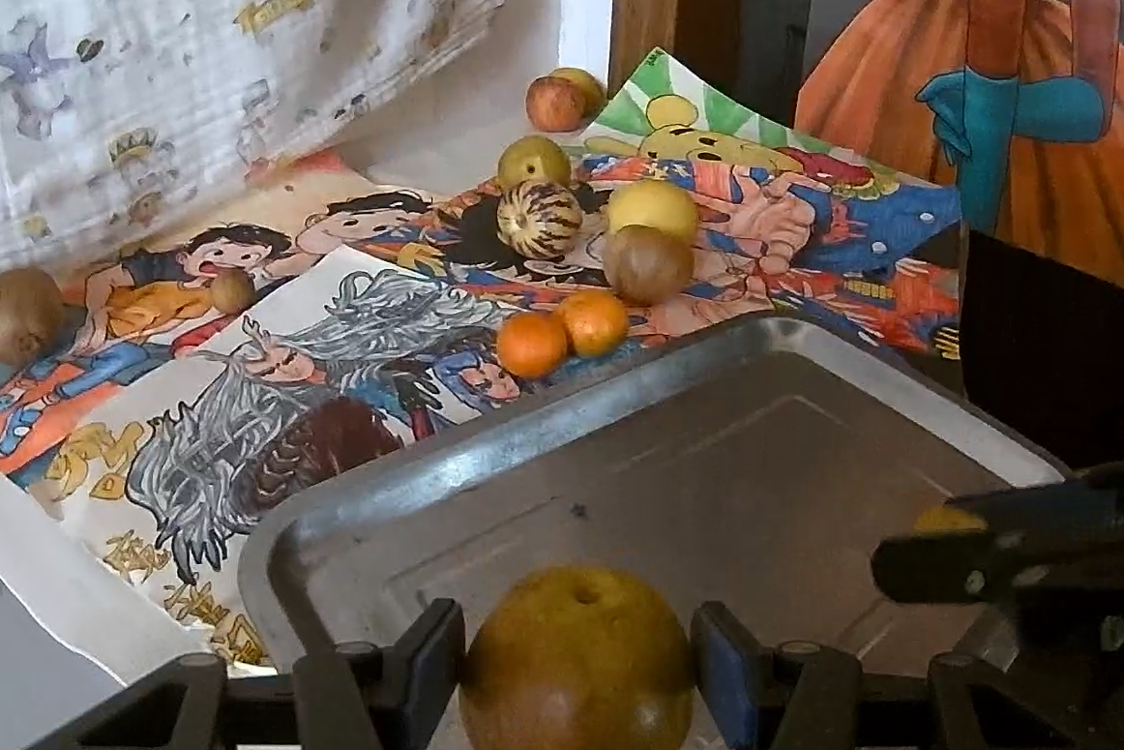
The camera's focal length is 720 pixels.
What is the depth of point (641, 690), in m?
0.115
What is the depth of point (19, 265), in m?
0.324
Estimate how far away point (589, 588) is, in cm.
13.0
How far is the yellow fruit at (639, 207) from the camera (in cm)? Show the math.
True size: about 5.8 cm
Opposite edges: (607, 202), (698, 216)
Size in the image = sqrt((698 - 607)^2 + (216 - 202)^2) = 92 px
Depth = focal length * true size / size in the image = 720 * 5.8 / 92 = 45.4 cm
